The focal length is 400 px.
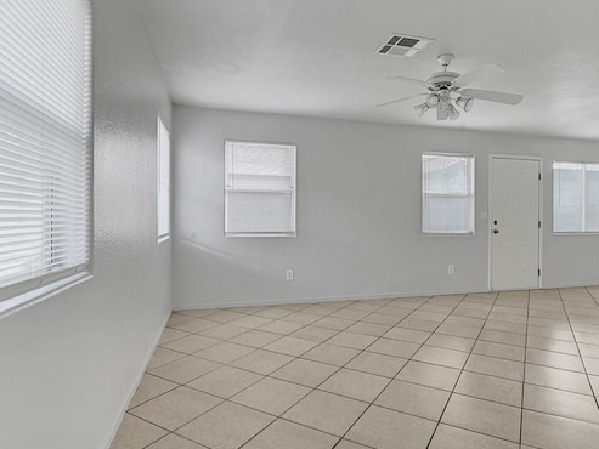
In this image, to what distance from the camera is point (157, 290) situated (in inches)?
146

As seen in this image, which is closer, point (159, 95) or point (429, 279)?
point (159, 95)

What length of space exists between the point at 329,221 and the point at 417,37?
2.95 metres

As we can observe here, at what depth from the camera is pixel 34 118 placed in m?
1.33

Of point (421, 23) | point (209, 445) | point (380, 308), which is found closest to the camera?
point (209, 445)

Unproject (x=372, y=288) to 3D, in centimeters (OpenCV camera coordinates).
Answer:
(103, 89, 559)

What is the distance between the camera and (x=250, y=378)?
294 cm

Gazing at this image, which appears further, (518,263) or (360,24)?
(518,263)

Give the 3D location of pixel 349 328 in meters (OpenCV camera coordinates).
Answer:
(0.53, 1.08, 4.19)

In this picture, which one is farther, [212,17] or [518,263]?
[518,263]

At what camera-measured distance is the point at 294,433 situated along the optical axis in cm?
219

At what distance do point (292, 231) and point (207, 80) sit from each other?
217cm

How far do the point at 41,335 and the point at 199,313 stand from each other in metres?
3.60

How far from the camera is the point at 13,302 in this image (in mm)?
1174

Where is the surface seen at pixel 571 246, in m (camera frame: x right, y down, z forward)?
(4.50, 0.37, 6.39)

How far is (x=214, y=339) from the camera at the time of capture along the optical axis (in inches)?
152

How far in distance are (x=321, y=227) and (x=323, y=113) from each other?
4.88 feet

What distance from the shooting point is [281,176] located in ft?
17.3

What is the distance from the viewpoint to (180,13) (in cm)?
262

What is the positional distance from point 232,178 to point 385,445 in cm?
373

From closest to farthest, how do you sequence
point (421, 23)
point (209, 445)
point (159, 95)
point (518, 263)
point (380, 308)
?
point (209, 445)
point (421, 23)
point (159, 95)
point (380, 308)
point (518, 263)

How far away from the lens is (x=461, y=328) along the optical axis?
413 centimetres

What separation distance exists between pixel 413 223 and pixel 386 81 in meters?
2.49
